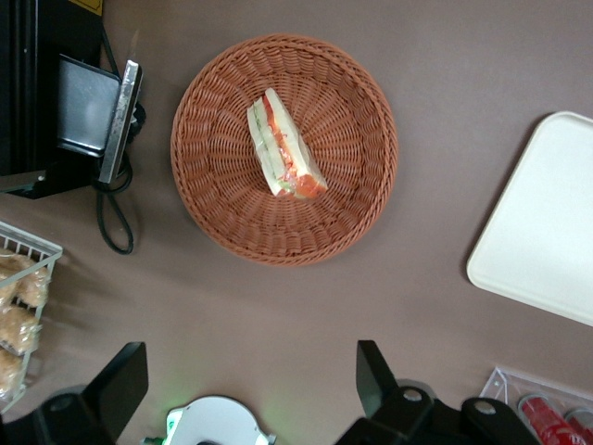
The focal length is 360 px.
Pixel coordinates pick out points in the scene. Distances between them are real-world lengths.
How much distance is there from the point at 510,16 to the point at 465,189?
22.2cm

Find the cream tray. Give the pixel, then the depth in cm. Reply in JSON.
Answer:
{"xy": [547, 242], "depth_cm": 52.3}

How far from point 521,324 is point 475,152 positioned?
0.938ft

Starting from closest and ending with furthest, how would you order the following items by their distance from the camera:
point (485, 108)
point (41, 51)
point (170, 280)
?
point (41, 51), point (485, 108), point (170, 280)

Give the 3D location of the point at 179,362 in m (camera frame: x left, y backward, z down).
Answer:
(0.211, -0.629, 0.236)

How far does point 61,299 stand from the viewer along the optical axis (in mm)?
610

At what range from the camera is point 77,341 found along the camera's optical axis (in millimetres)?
632

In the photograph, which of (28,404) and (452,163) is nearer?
(452,163)

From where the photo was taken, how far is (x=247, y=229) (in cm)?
52.8

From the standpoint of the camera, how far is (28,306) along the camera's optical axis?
598 millimetres

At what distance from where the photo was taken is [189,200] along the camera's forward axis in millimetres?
485

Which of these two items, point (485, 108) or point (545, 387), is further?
point (545, 387)

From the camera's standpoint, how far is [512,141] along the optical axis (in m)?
0.489

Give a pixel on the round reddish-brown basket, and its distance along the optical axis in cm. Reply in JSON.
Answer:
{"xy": [343, 184], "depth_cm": 50.7}

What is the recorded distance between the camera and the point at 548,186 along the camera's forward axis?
500mm

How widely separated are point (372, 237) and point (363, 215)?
0.074 metres

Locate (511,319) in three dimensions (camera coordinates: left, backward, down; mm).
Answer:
(-336, -564, 145)

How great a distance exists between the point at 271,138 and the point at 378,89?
0.142m

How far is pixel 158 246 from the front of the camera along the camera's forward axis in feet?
1.869

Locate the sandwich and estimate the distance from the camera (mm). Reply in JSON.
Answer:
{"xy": [283, 147], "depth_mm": 411}
